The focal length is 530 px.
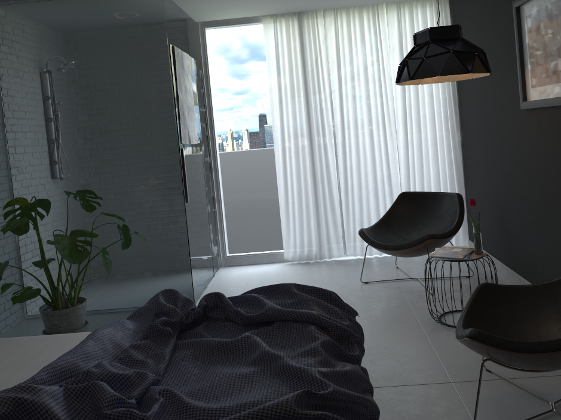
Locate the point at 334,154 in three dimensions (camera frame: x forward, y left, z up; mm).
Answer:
(5220, -542, 550)

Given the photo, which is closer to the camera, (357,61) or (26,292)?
(26,292)

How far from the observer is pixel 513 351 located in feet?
6.78

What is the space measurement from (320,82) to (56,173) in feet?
8.39

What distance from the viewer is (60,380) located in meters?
1.75

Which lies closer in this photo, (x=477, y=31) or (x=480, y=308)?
(x=480, y=308)

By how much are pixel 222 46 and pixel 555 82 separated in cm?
328

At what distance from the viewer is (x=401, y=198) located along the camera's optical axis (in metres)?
4.75

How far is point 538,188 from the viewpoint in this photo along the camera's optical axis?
11.3ft

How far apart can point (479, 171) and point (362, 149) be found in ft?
3.72

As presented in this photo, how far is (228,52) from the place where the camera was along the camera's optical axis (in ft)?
17.2

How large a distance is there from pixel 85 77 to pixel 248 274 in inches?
91.2

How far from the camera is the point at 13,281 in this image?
14.1ft

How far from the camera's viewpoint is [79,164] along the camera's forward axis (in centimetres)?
424

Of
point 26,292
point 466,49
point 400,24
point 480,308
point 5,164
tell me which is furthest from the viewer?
point 400,24

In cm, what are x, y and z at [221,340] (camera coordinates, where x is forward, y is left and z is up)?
(202, 22, -48)

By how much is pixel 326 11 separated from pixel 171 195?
2.39 meters

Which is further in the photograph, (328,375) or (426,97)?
(426,97)

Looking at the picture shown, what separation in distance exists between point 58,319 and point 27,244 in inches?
40.9

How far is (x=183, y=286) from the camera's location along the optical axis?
4338mm

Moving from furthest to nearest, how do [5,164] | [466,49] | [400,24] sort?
[400,24]
[5,164]
[466,49]

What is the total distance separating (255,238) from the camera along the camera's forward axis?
5.53m

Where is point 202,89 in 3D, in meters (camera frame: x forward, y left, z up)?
(5.20, 0.78, 1.21)
